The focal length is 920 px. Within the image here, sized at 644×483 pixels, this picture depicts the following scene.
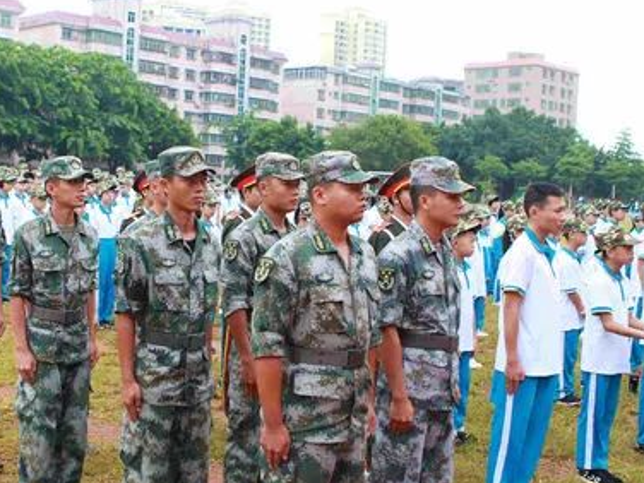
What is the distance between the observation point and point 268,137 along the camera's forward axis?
58.0 meters

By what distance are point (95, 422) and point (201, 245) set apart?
3.35 metres

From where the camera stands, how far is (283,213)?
444 centimetres

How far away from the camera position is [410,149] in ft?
202

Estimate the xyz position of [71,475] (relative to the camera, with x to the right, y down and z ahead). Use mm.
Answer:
(-1405, 1310, 5030)

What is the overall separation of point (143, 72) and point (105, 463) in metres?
76.0

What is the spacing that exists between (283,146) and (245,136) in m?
5.88

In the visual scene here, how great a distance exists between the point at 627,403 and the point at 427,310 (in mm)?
5691

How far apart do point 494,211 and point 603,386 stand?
10.8 m

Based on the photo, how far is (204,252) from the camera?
4458mm

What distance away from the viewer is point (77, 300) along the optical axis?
195 inches

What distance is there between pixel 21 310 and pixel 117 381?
395 centimetres

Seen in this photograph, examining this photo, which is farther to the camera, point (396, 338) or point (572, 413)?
point (572, 413)

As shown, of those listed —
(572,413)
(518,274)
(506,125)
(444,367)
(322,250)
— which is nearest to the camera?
(322,250)

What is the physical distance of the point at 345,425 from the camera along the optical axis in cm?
368

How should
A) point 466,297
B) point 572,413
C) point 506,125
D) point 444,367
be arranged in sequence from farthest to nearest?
point 506,125 > point 572,413 > point 466,297 > point 444,367

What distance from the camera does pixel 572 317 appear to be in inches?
305

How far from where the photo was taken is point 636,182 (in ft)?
233

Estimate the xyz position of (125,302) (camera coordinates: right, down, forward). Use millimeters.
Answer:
(-920, 285, 4257)

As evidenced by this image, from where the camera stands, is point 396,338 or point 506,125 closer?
point 396,338

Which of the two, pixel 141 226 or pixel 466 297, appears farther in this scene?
pixel 466 297

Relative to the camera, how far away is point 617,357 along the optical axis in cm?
659

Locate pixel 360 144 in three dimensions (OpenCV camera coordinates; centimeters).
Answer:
(251, -641, 6194)
